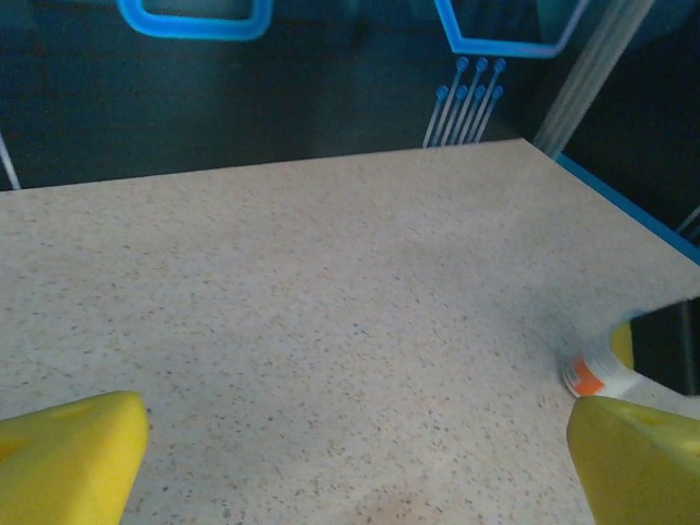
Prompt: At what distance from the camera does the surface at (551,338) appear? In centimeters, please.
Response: 40.7 centimeters

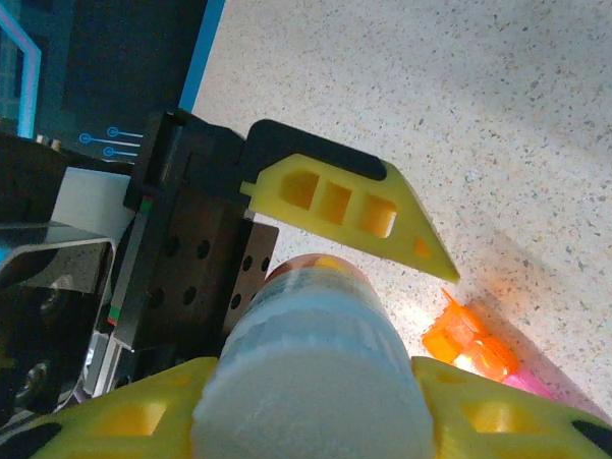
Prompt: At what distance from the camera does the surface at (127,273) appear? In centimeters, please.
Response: 12.0 centimeters

